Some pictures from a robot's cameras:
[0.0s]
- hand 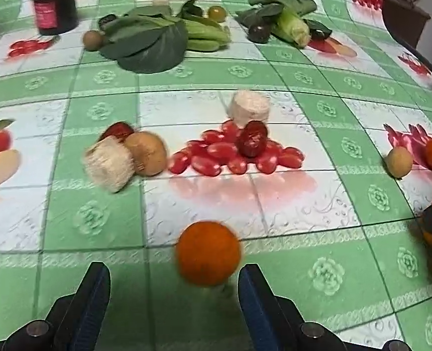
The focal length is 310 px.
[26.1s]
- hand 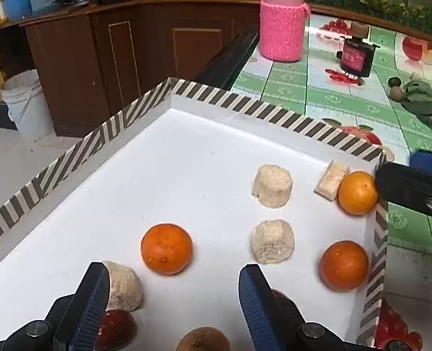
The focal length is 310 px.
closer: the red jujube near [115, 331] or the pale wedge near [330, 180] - the red jujube
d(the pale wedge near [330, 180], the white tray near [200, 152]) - 115mm
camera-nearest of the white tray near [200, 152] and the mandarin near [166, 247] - the mandarin
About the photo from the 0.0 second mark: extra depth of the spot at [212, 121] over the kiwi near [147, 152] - 58mm
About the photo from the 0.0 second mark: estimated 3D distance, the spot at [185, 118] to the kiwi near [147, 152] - 65mm
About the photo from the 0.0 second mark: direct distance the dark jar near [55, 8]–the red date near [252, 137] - 295mm
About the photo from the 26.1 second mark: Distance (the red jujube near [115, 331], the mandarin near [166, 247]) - 54mm
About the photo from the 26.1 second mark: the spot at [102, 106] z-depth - 1464mm
